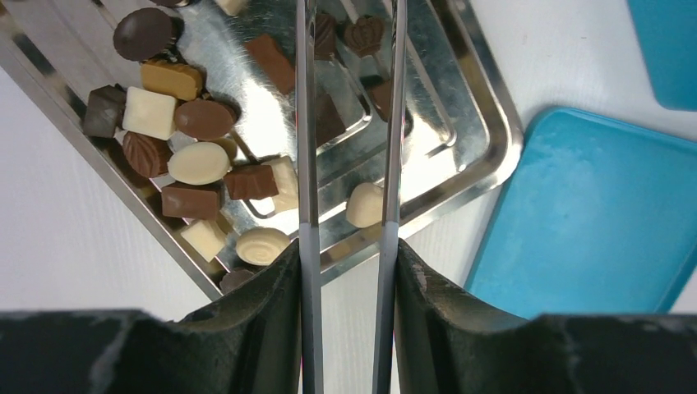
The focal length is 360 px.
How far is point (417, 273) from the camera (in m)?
0.099
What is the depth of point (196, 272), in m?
0.257
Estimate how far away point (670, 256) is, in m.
0.298
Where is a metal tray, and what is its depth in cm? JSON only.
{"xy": [62, 61], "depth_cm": 21.6}
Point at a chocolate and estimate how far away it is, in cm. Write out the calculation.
Position in the image: (262, 47)
Edges: (256, 38), (291, 90)
Apparent size = √((291 - 256)² + (90 - 38)²) = 63 px
Real size ≈ 3.5 cm
Distance = focal length · real size / apparent size = 360 · 3.5 / 63 = 20.0 cm
